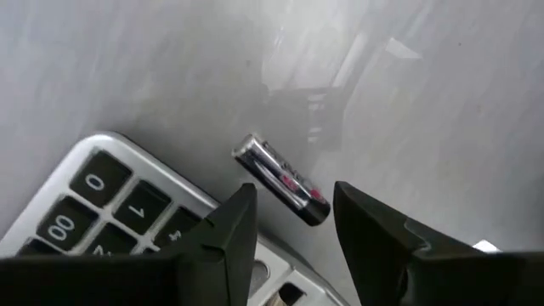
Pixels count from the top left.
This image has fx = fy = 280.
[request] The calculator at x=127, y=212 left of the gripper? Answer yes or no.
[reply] Yes.
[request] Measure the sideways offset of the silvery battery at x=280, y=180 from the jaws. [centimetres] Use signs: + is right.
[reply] -0.7
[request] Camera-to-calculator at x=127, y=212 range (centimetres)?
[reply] 9.5
